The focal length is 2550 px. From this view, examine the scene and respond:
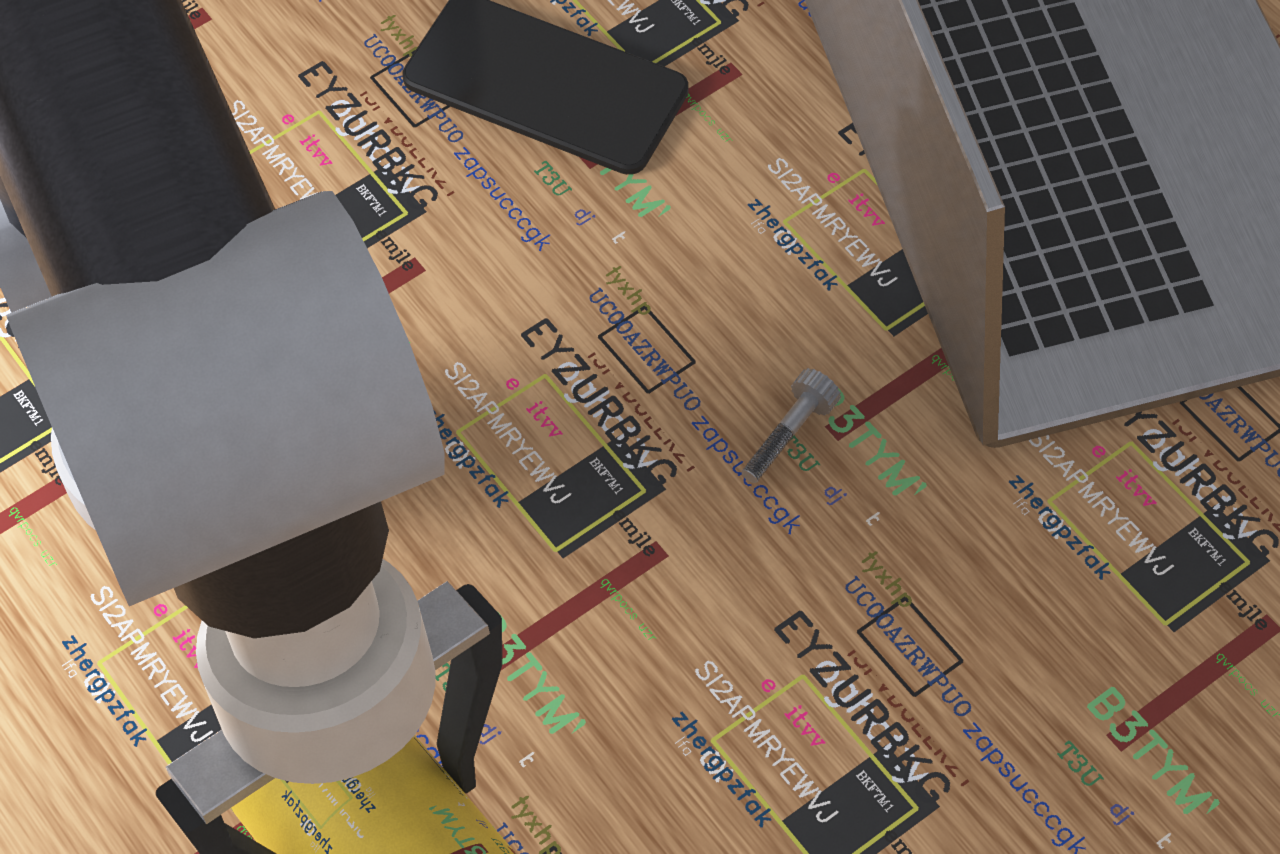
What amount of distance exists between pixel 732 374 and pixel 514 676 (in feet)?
0.66

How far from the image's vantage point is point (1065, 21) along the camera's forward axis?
140.5 cm

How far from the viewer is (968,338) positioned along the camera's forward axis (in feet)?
4.03

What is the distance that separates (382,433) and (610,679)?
1.875 ft

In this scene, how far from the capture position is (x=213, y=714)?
4.010 feet

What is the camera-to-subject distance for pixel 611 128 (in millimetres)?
1380

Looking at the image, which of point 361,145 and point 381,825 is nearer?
point 381,825

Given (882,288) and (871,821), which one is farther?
(882,288)

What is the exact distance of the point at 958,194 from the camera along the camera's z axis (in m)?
1.14

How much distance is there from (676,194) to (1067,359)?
228 mm

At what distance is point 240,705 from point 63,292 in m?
0.15

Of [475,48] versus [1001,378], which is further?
[475,48]

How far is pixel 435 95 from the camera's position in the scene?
139.5cm

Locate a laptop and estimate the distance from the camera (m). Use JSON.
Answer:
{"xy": [1087, 187], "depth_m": 1.351}

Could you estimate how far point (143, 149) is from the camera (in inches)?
26.78

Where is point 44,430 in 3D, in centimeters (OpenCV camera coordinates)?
(-30.4, 0.2, 130.1)

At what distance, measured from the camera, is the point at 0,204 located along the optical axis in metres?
1.08

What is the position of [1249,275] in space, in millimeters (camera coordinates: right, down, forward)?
(316, -78, 1322)
